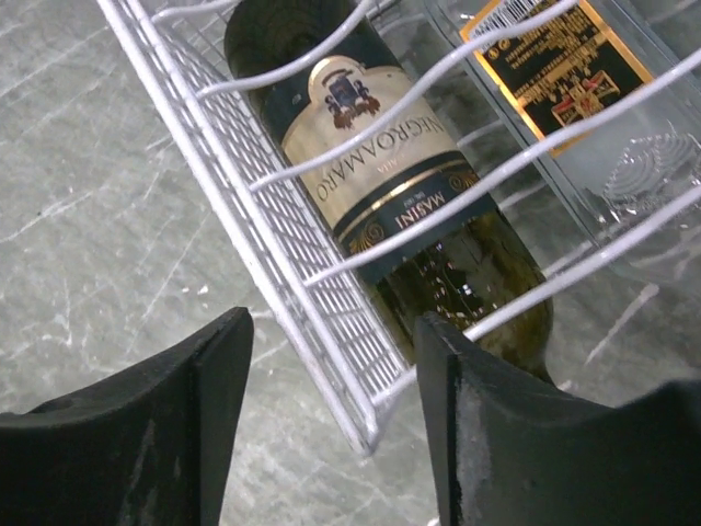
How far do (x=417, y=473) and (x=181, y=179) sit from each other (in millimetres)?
233

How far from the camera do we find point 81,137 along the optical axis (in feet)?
1.091

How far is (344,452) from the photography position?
0.902 ft

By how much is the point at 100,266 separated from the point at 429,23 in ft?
0.867

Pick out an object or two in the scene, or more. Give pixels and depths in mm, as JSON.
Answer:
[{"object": "dark green wine bottle", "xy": [393, 197], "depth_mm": 196}]

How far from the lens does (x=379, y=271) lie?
200mm

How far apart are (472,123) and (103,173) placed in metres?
0.247

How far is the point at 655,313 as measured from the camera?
0.246m

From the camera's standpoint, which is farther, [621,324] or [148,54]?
[621,324]

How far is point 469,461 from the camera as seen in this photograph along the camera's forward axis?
0.266 feet

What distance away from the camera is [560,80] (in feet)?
0.637

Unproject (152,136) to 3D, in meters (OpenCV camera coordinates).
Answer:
(-0.134, -0.086, 0.320)

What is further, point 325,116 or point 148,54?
point 325,116

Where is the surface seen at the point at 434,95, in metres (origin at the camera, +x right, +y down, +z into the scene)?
(0.049, -0.098, 0.279)

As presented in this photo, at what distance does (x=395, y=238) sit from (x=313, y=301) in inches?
1.66

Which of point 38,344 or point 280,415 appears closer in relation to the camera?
point 280,415

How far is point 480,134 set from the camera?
258 mm

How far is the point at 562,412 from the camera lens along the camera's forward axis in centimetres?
6.7
